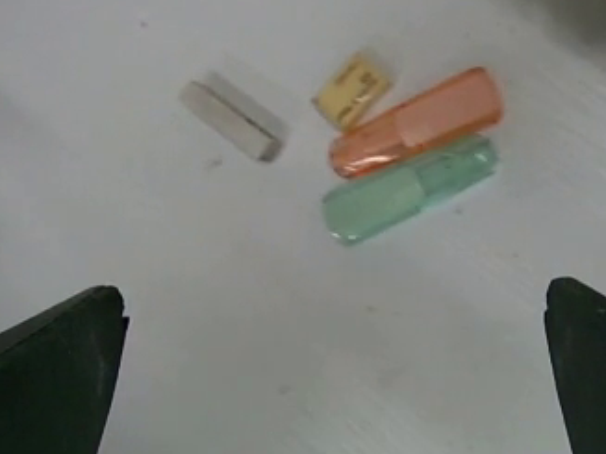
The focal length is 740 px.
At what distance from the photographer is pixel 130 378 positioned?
39.3cm

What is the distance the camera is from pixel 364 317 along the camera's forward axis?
13.80 inches

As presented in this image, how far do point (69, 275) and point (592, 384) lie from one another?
0.34 m

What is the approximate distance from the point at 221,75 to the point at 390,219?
0.12m

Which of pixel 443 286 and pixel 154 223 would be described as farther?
pixel 154 223

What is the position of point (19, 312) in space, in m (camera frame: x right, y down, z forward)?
(-0.156, 0.047, 0.417)

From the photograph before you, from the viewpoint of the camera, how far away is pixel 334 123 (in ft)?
1.15

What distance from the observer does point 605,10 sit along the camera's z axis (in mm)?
315

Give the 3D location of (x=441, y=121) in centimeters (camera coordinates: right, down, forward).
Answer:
(6.3, -4.8, 32.7)

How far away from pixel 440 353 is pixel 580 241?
82mm

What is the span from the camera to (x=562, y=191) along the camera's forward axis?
1.053ft

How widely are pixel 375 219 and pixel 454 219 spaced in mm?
37

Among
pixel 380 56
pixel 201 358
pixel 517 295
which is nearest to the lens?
pixel 517 295

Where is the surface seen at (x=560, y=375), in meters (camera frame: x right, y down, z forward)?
(0.049, 0.028, 0.138)

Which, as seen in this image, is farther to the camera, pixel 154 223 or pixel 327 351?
pixel 154 223

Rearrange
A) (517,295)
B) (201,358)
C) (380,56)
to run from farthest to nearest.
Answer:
(201,358)
(380,56)
(517,295)

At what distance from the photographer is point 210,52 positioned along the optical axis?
380mm

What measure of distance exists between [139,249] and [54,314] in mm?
266

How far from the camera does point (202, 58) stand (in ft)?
1.25

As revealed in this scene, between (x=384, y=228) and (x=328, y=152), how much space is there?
0.05 m

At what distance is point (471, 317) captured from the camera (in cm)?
33.4

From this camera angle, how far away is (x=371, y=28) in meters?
0.35

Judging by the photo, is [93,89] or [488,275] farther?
[93,89]
